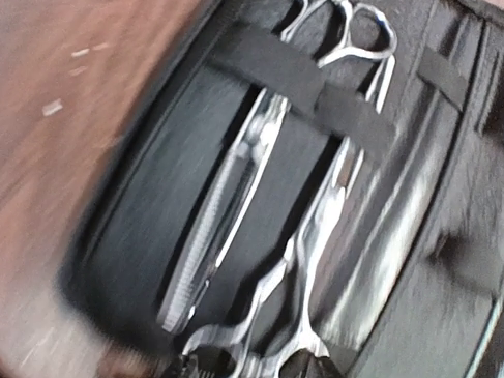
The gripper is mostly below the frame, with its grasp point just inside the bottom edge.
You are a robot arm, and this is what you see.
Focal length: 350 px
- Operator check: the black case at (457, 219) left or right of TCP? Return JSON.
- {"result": "right"}
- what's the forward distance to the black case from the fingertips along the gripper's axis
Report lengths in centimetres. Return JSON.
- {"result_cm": 5.5}
